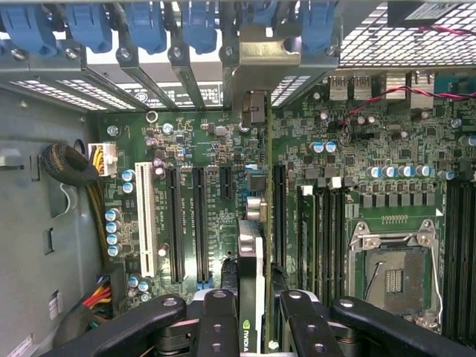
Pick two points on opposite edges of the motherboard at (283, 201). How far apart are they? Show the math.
Real size: about 27.7 cm
Edges: (105, 188), (447, 214)
Size in pixels = sqrt((447 - 105)^2 + (214 - 188)^2) = 343 px
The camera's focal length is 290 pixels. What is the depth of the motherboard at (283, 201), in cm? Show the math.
Depth = focal length * real size / size in pixels = 290 * 27.7 / 343 = 23.4 cm
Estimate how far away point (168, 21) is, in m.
0.108
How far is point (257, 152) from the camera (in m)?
0.228
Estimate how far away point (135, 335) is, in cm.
8.5
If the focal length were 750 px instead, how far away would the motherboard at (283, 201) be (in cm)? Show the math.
Depth = focal length * real size / size in pixels = 750 * 27.7 / 343 = 60.6 cm
